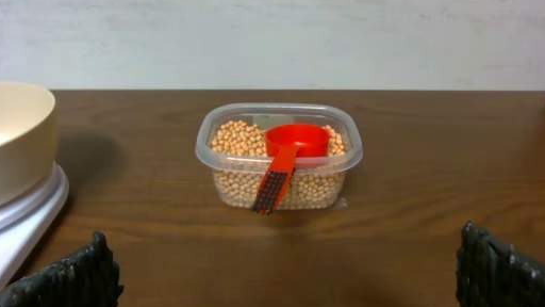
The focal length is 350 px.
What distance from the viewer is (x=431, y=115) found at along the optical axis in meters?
0.539

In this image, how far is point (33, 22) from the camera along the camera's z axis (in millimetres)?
533

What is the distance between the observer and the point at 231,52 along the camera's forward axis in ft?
1.885

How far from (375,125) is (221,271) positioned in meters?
0.325

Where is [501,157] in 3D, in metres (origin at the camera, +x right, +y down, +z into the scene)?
(0.299, 0.005, 0.441)

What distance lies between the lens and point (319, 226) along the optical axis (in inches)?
13.05

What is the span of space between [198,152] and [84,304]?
0.771 feet

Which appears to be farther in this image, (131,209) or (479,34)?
(479,34)

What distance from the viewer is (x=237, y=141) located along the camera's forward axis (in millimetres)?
366

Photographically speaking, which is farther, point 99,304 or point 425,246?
point 425,246

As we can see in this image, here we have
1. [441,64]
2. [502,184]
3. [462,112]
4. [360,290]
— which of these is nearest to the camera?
[360,290]

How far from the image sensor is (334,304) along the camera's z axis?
264 mm

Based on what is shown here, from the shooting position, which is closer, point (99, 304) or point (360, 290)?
point (99, 304)

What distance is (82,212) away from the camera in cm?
34.7

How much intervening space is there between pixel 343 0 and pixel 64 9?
1.415 feet

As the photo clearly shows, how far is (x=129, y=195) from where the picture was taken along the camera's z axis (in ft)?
1.211

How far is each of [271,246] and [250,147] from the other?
0.107 meters

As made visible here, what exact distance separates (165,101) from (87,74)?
0.147m

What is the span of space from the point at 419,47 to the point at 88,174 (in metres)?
0.540

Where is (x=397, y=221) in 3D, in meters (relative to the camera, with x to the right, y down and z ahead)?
(0.123, 0.066, 0.339)

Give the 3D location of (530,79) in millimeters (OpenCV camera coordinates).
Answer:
(480, -138, 623)

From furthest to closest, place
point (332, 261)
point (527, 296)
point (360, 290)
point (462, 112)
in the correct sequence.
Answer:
point (462, 112), point (332, 261), point (360, 290), point (527, 296)

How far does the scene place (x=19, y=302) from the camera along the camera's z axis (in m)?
0.068
